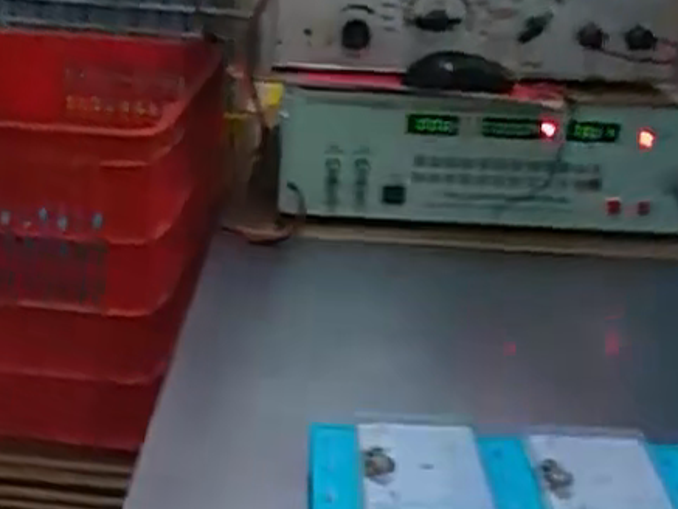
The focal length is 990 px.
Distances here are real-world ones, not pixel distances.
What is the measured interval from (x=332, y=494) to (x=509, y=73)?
25.22 inches

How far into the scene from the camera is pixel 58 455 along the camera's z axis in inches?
43.74

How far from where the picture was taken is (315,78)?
1096 mm

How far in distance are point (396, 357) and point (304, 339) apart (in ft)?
0.336

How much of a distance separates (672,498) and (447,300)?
0.490 metres

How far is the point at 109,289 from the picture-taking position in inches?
40.78

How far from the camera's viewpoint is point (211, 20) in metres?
1.782

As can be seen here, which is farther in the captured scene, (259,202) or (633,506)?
(259,202)

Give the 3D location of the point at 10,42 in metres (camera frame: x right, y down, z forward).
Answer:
(-0.480, -0.309, 1.401)

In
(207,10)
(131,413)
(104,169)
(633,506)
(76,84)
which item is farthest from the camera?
(207,10)

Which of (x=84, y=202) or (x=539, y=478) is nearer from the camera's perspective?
(x=539, y=478)

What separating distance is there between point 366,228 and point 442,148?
0.408 ft

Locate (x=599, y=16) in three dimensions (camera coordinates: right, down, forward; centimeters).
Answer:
(28.4, -26.1, 109.9)

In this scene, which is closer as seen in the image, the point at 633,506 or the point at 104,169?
the point at 633,506

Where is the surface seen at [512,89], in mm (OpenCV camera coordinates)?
(181, -174, 1049)

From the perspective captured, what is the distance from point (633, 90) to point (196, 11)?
864 millimetres

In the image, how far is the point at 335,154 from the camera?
1.094 m

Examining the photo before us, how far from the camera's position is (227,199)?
1129mm

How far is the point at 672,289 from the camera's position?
1120 mm

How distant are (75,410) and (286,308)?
0.262m

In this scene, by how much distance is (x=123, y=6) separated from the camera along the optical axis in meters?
1.739

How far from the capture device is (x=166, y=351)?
105.9 cm

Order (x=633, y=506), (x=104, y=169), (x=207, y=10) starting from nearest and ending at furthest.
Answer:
(x=633, y=506), (x=104, y=169), (x=207, y=10)
